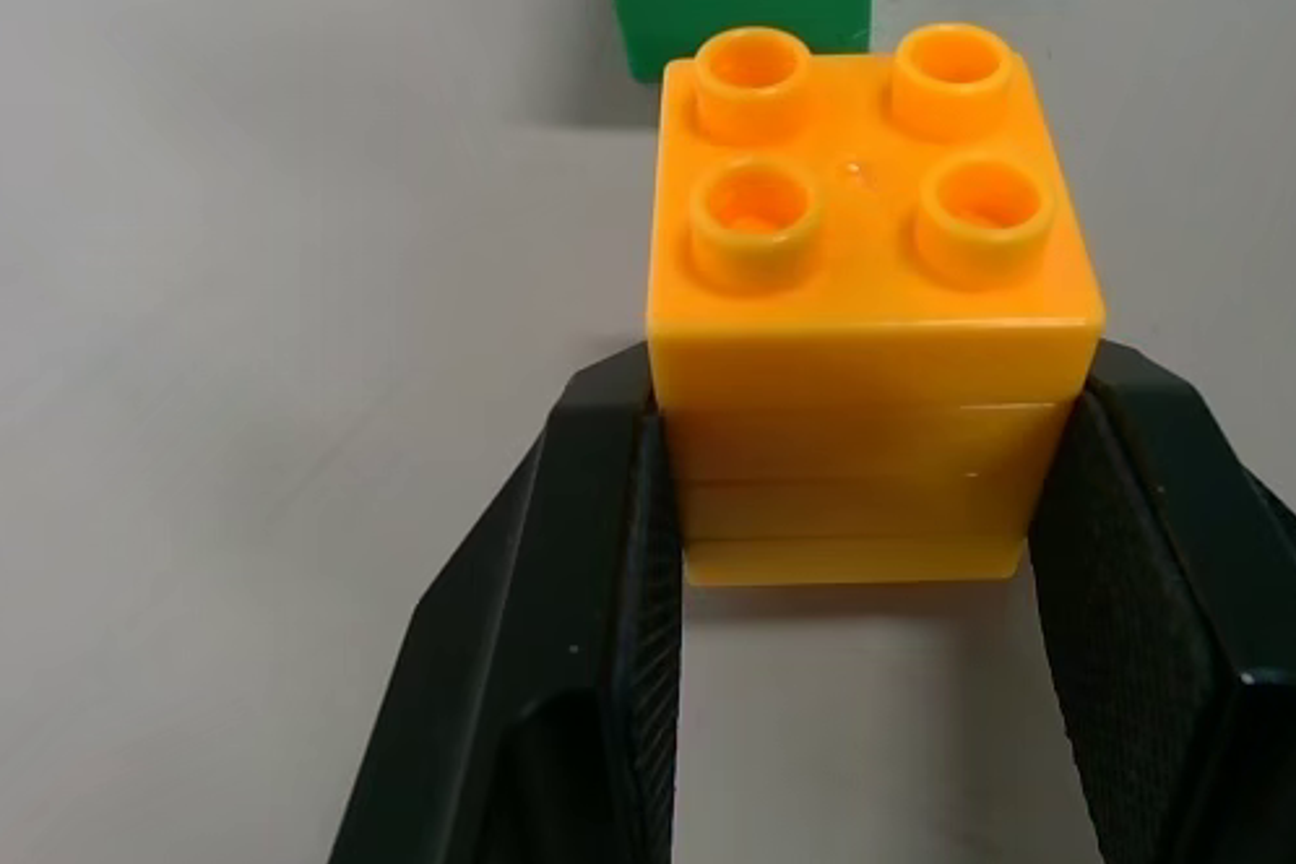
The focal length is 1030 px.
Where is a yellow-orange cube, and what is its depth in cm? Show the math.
Location: (870, 316)
Opposite edges: (645, 311), (1101, 299)
Size in pixels = √((1101 − 645)² + (311 − 299)²) = 456 px
True size ≈ 3.3 cm
Distance from the camera = focal length × true size / size in pixels = 1030 × 3.3 / 456 = 7.5 cm
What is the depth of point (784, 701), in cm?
9.3
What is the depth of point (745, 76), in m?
0.091
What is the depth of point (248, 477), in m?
0.114
